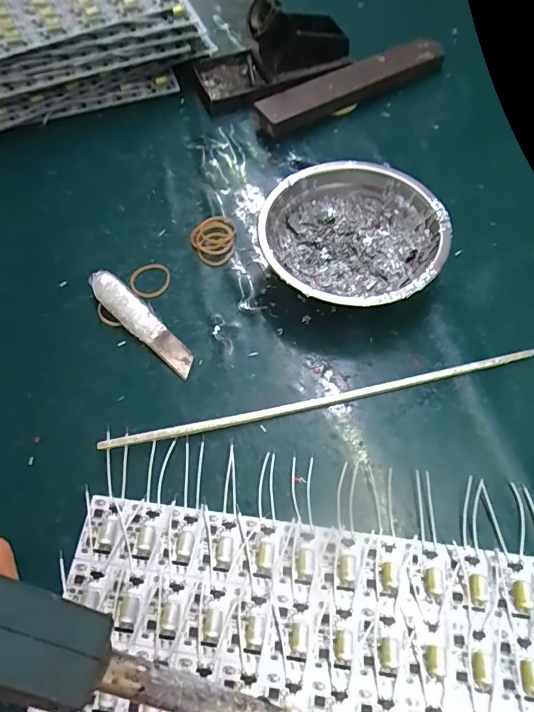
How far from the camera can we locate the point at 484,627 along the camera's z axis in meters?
0.23

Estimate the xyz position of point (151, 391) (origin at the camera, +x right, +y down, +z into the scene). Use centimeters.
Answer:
(-7.7, 2.4, 30.3)

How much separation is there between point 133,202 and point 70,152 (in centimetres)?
11.5

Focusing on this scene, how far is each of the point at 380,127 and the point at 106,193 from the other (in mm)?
250

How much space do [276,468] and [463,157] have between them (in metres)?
0.31

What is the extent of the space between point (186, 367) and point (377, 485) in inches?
5.69

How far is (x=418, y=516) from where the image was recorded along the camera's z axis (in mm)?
257

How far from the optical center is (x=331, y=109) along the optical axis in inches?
15.86

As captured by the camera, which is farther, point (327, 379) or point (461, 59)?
point (461, 59)

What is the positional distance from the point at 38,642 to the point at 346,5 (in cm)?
71.0

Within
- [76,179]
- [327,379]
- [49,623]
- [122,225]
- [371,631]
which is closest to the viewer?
[49,623]

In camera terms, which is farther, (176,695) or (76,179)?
(76,179)

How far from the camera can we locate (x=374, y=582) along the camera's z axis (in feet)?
0.80

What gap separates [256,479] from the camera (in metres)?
0.27

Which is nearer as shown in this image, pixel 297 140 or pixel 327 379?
pixel 327 379

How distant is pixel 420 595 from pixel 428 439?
8.6 centimetres

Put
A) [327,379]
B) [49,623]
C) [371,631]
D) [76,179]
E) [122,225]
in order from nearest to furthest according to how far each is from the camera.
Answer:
[49,623]
[371,631]
[327,379]
[122,225]
[76,179]

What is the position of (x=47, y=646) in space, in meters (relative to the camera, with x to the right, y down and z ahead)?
(-0.068, 0.090, 0.141)

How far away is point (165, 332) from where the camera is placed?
31.9cm

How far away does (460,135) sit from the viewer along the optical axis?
0.40 m

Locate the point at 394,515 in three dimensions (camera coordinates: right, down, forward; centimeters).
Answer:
(7.3, 9.0, 25.8)

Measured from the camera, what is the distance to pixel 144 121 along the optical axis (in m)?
0.41

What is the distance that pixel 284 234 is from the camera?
337mm
